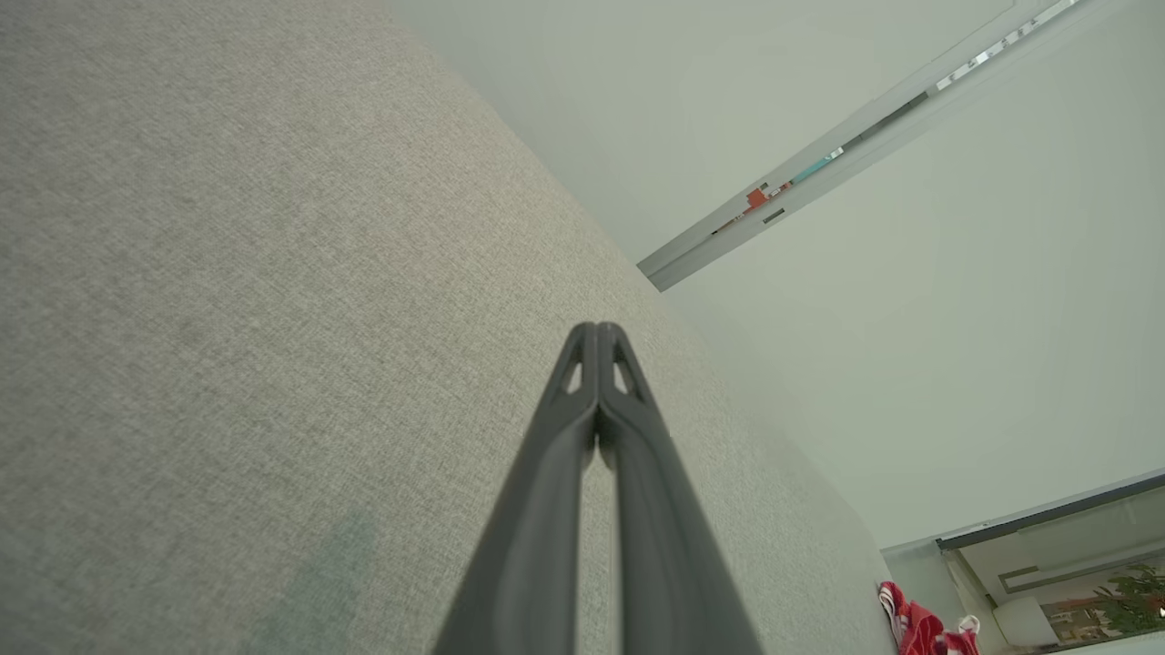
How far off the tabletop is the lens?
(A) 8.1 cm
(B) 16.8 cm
B
